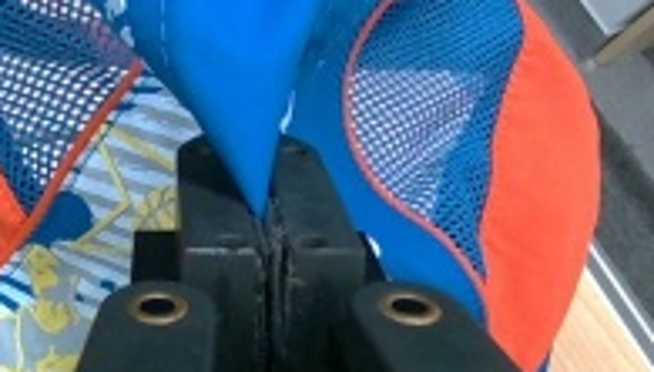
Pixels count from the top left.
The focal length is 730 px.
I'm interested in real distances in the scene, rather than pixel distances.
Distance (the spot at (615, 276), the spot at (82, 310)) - 53.5 inches
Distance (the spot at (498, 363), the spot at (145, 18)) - 2.3 inches
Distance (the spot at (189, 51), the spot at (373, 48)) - 2.1 inches
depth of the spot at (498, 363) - 2.7 inches
